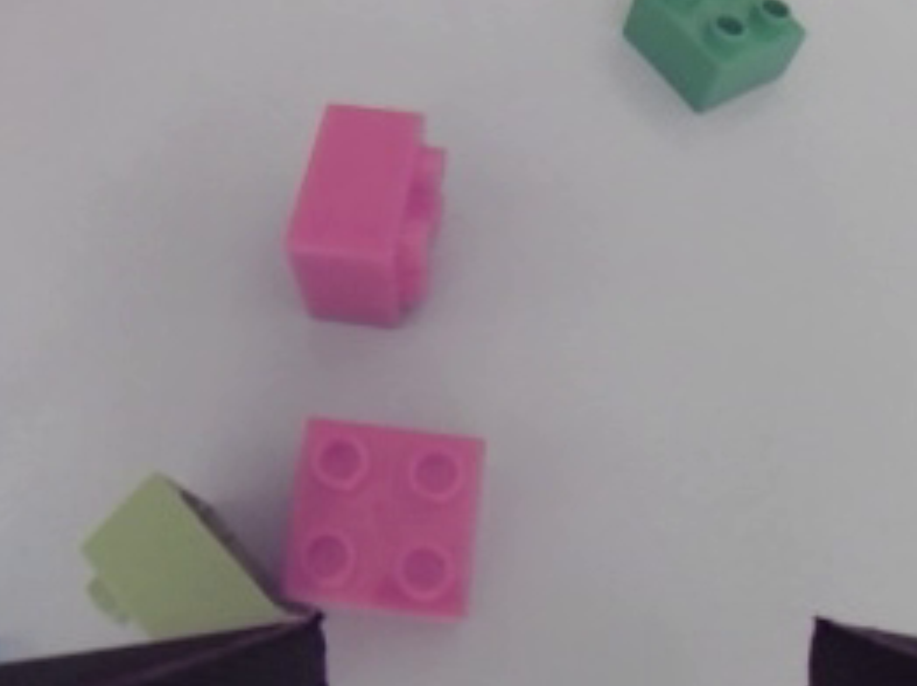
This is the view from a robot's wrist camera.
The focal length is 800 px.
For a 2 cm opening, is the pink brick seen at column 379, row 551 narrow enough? No.
